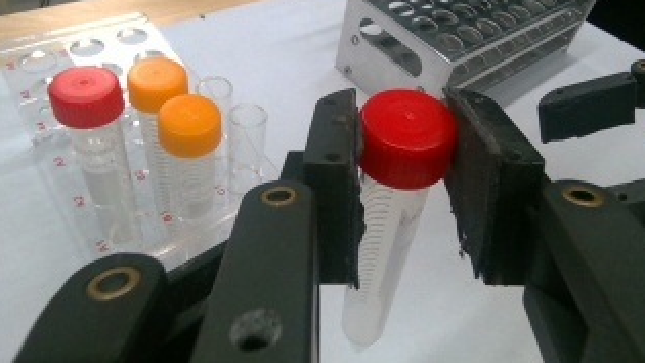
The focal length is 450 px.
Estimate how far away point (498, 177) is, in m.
0.067
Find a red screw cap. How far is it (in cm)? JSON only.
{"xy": [87, 95], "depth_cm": 13.9}
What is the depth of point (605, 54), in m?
0.492
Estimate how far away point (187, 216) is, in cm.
17.7
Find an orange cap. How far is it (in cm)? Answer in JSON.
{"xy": [189, 115], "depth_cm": 14.9}
